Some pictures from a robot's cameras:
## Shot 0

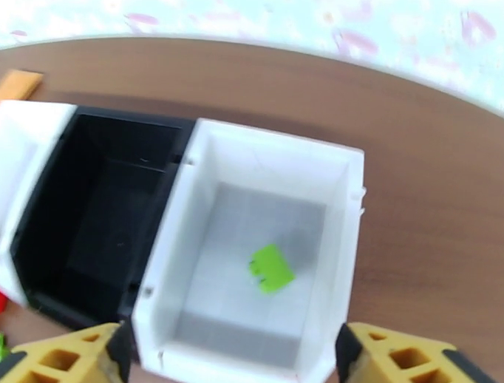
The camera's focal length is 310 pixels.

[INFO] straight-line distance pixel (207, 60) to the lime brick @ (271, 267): 10.5 inches.
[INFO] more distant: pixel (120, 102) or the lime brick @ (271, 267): Pixel (120, 102).
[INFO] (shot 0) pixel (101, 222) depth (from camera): 10.4 inches.
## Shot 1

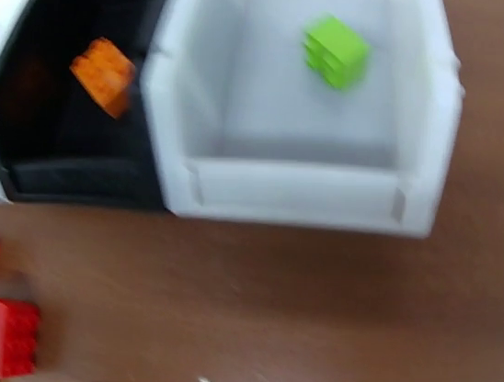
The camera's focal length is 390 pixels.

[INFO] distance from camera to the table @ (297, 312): 7.3 inches.
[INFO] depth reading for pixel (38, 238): 9.0 inches.
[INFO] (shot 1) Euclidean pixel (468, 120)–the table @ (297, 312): 5.8 inches.
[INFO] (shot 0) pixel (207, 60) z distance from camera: 14.0 inches.
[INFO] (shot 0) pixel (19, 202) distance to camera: 7.6 inches.
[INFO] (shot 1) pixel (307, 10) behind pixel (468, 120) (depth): 1.5 inches.
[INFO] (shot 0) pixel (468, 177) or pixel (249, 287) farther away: Pixel (468, 177).
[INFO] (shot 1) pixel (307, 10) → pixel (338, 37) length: 2.5 inches.
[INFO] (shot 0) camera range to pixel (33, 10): 14.6 inches.
